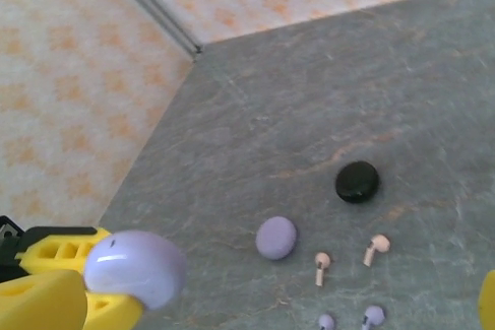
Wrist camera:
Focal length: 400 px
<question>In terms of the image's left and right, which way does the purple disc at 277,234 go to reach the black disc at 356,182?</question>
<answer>right</answer>
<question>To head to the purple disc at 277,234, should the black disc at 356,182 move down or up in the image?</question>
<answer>down</answer>
